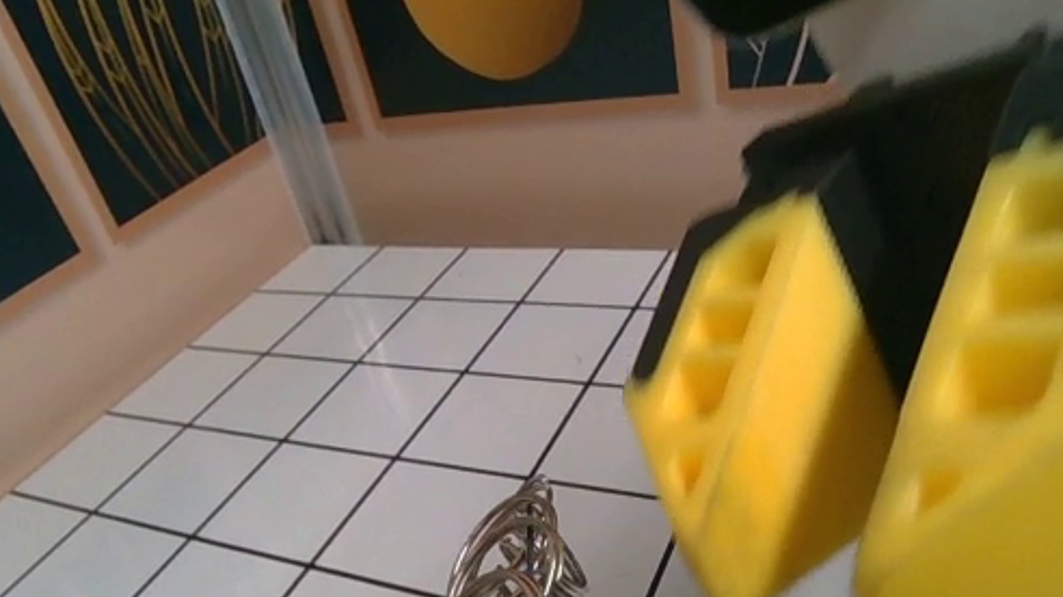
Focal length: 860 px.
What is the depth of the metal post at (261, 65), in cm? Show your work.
Actual span: about 5.7 cm
Opposite edges: (243, 72), (296, 54)
Apparent span = sqrt((296 - 243)^2 + (72 - 54)^2) = 56 px
Depth = focal length * actual span / apparent span = 860 * 5.7 / 56 = 87.5 cm
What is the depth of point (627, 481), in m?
0.502
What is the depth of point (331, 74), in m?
0.854
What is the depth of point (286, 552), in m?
0.519
